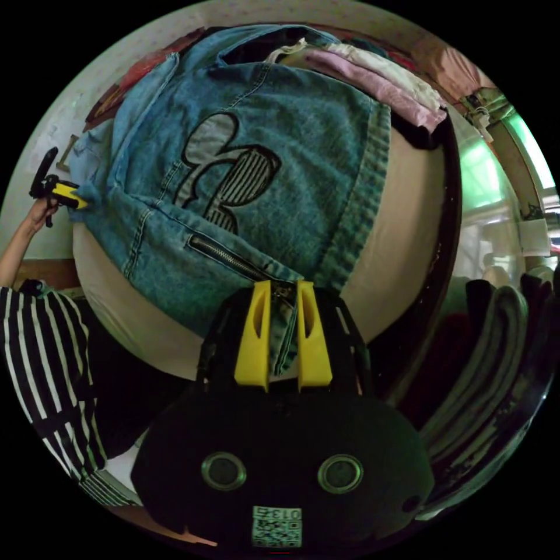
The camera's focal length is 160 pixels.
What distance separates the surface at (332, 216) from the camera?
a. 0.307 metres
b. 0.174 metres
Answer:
b
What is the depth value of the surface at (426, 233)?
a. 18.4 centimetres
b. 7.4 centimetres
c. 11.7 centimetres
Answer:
a
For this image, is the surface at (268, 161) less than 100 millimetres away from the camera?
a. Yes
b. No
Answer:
b
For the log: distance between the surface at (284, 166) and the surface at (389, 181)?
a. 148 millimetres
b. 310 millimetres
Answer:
a
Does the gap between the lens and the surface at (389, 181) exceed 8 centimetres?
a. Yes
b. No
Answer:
a
